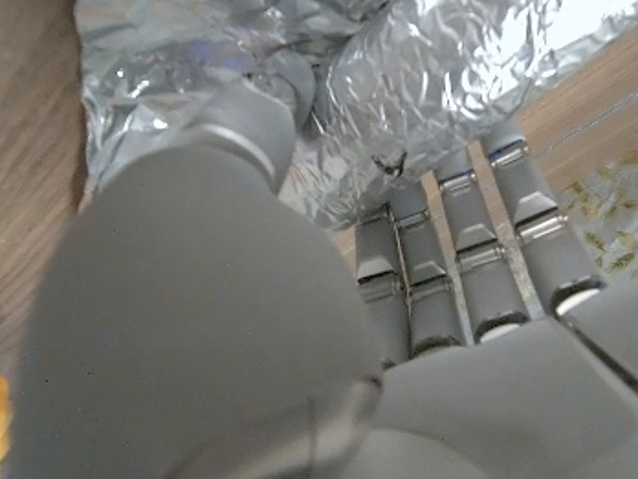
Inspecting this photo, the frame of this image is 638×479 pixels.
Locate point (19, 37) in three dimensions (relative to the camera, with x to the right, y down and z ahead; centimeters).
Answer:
(-6.6, -4.1, 10.4)

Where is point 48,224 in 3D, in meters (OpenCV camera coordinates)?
(-0.100, -0.005, 0.173)

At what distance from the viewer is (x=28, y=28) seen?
10.3 centimetres

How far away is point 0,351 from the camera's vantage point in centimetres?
27.1

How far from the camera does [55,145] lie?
0.14 metres

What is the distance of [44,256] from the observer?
192mm

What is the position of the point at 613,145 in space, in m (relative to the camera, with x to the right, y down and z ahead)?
(0.346, -0.101, 0.433)

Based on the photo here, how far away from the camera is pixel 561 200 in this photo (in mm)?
550

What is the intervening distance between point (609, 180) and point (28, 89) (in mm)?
618

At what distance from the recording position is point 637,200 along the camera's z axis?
48.4 centimetres

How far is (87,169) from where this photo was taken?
0.15m

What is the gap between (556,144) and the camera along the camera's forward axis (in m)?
0.34

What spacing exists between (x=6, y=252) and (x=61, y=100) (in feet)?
0.28

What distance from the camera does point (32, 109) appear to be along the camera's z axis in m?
0.12

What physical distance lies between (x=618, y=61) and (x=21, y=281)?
344 mm
